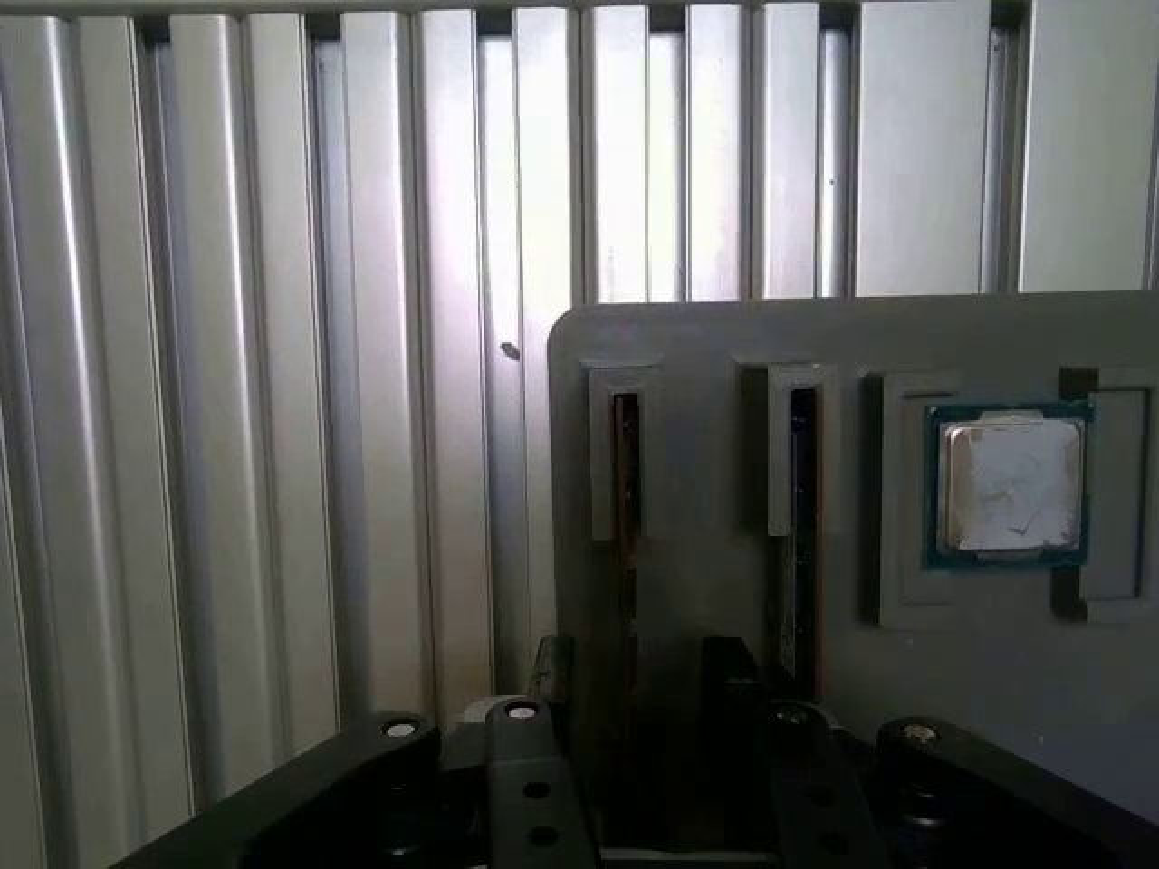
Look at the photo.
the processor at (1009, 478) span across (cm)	4
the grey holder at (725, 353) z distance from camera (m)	0.16
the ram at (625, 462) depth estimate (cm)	16
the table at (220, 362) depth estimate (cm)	17
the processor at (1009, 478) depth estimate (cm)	16
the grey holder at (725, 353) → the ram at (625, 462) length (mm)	35
